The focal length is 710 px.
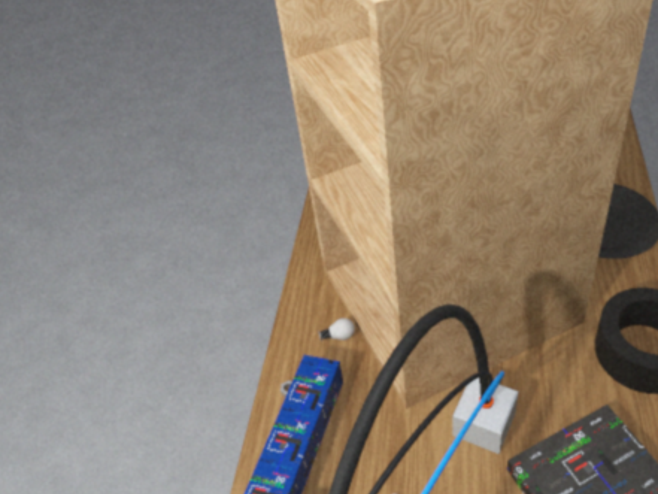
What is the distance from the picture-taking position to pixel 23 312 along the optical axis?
1.809 metres

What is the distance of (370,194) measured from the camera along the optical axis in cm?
79.8

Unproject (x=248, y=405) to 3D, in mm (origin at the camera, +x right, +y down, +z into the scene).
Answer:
(-166, 333, 1544)

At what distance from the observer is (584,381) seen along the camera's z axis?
0.791m

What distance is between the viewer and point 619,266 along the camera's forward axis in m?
0.899

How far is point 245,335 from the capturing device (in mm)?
1675

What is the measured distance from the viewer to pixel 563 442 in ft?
2.373

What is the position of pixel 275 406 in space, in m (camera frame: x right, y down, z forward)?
(-0.059, 0.180, 0.823)

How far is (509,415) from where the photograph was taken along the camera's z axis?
734mm

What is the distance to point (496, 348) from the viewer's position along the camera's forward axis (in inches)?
31.34

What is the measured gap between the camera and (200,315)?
1732mm
